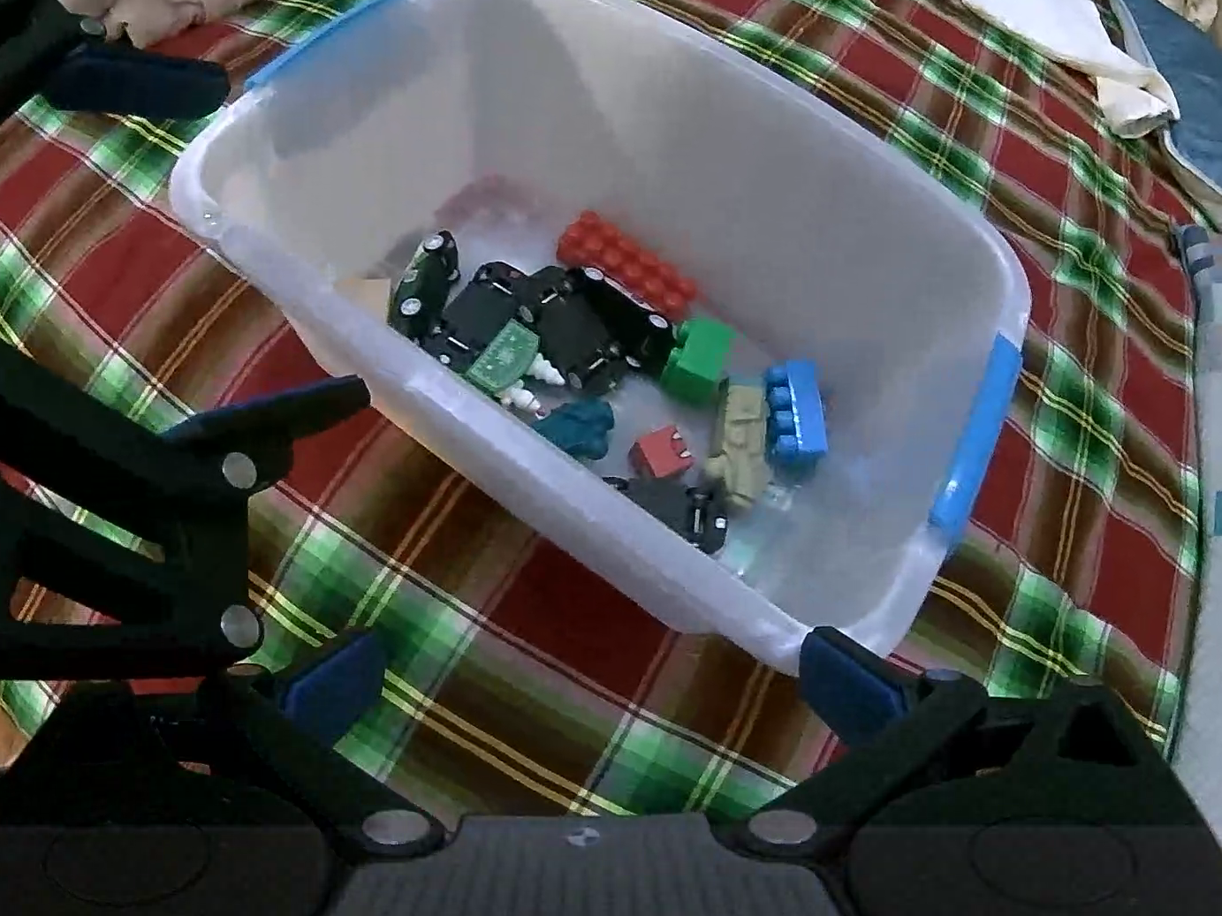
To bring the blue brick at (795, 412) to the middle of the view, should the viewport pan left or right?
Right
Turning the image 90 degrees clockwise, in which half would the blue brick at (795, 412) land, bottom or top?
Bottom
